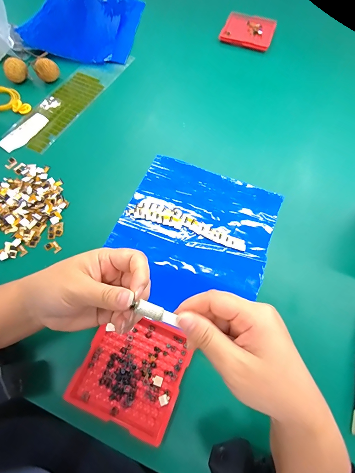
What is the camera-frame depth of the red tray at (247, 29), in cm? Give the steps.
Edge pixels: (223, 26), (272, 38)
Actual size parallel to the image plane ~ 10.6 cm
Apparent size = sqrt((272 - 223)**2 + (38 - 26)**2) = 50 px
Focal length ~ 270 px
Depth = focal length * actual size / apparent size = 270 * 10.6 / 50 = 57.2 cm
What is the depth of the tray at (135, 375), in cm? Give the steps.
Edge pixels: (159, 322), (108, 421)
Actual size parallel to the image plane ~ 11.4 cm
Apparent size = sqrt((159 - 108)**2 + (421 - 322)**2) = 111 px
Depth = focal length * actual size / apparent size = 270 * 11.4 / 111 = 27.7 cm
